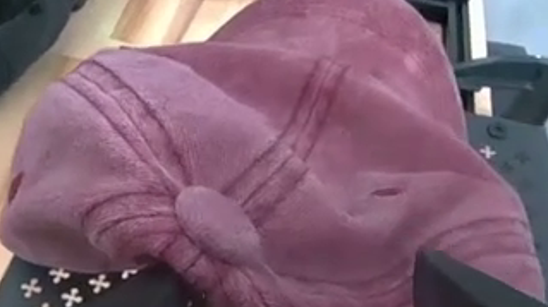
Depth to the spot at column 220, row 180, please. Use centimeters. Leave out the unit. 11.7
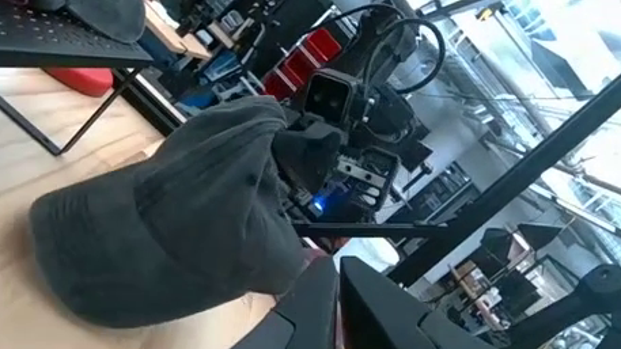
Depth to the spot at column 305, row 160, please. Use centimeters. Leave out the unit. 38.9
